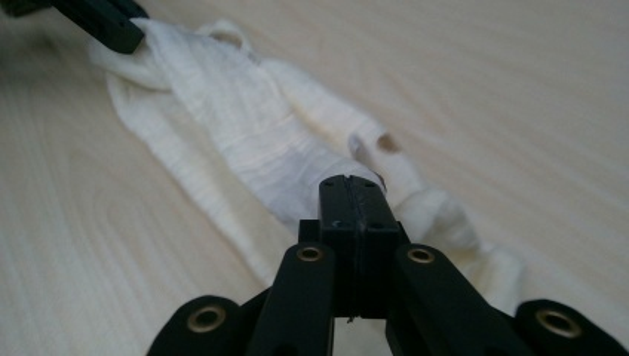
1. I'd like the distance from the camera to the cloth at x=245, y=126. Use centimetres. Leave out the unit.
17.6
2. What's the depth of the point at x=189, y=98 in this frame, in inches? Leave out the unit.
7.2
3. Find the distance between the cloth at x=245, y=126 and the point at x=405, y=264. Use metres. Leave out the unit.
0.131
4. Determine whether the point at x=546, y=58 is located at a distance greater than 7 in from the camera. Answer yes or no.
Yes
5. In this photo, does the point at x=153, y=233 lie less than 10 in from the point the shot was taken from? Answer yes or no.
Yes
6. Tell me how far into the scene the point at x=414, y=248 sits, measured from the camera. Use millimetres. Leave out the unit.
72
